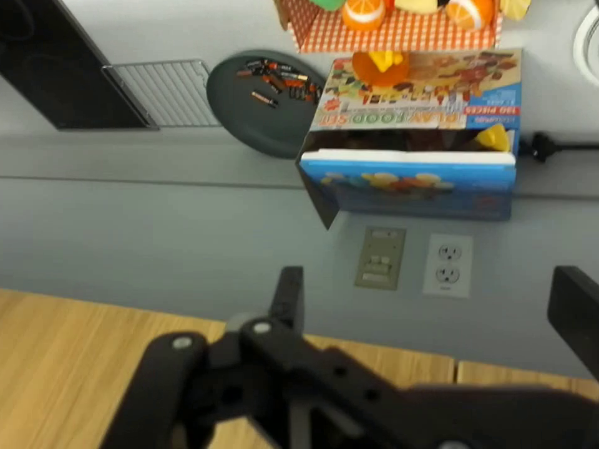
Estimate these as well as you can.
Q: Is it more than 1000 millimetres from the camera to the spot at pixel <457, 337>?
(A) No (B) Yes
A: (A)
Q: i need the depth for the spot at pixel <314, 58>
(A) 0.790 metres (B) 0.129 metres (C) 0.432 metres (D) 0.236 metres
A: (A)
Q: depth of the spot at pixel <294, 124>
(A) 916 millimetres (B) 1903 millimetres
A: (A)
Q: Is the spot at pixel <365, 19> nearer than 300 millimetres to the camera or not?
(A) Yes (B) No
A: (B)
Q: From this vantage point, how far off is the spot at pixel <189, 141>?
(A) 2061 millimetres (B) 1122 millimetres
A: (B)
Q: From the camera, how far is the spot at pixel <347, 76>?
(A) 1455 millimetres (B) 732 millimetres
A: (B)
